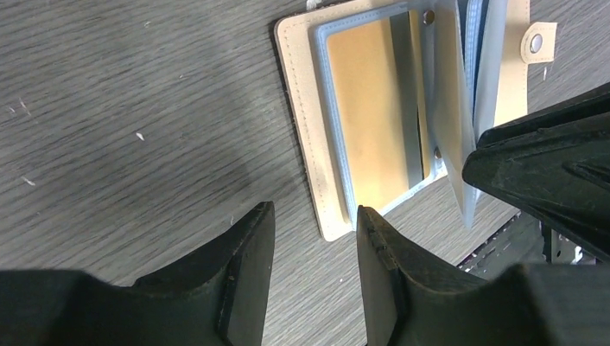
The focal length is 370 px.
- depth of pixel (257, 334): 112 millimeters
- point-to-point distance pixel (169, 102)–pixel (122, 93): 15 millimeters
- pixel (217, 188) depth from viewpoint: 150 millimeters
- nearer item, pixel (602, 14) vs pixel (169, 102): pixel (169, 102)
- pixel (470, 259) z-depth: 264 millimeters
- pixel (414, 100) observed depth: 182 millimeters
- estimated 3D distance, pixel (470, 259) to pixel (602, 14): 204 millimeters
